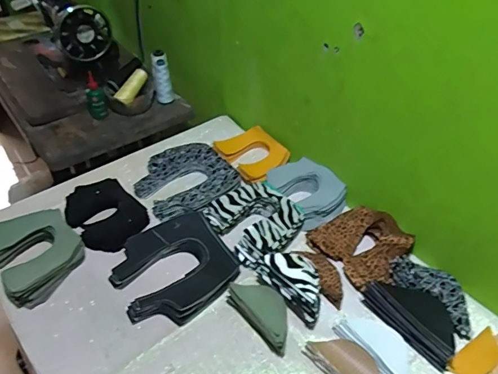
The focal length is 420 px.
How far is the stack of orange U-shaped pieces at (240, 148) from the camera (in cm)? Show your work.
Edge pixels: (213, 143), (289, 156)
Physical size ~ 17.5 cm
Size in pixels = sqrt((289 - 213)**2 + (156 - 143)**2) = 77 px
Distance from the camera = focal length * physical size / size in pixels = 420 * 17.5 / 77 = 95.5 cm
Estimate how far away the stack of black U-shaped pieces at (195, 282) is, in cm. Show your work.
Edge pixels: (127, 315), (221, 239)
Physical size ~ 20.6 cm
Size in pixels = sqrt((221 - 127)**2 + (315 - 239)**2) = 121 px
Distance from the camera = focal length * physical size / size in pixels = 420 * 20.6 / 121 = 71.5 cm
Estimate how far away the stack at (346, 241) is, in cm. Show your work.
Edge pixels: (323, 224), (388, 283)
Physical size ~ 15.5 cm
Size in pixels = sqrt((388 - 323)**2 + (283 - 224)**2) = 88 px
Distance from the camera = focal length * physical size / size in pixels = 420 * 15.5 / 88 = 74.0 cm
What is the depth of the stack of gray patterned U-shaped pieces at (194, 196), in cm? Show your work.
Edge pixels: (139, 198), (216, 152)
Physical size ~ 18.7 cm
Size in pixels = sqrt((216 - 139)**2 + (198 - 152)**2) = 90 px
Distance from the camera = focal length * physical size / size in pixels = 420 * 18.7 / 90 = 87.3 cm
